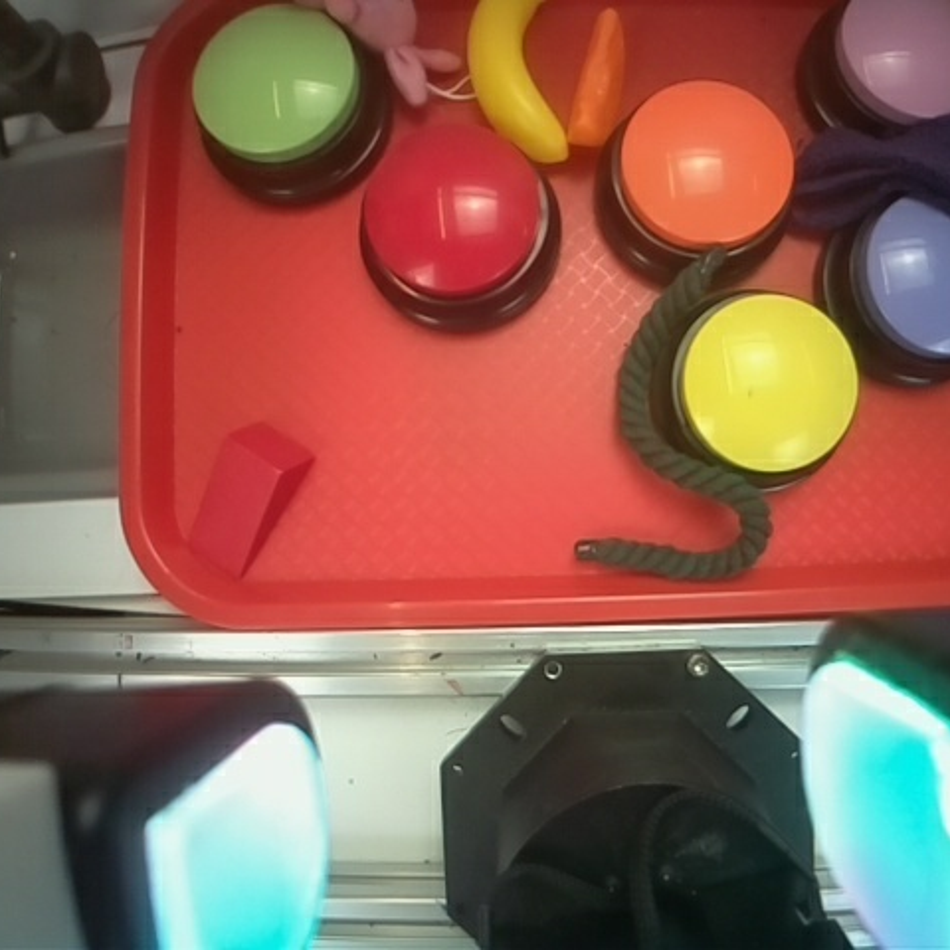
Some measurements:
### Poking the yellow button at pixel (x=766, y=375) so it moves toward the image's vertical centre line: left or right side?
right

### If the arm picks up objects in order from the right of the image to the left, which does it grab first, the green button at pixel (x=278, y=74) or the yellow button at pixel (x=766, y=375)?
the yellow button

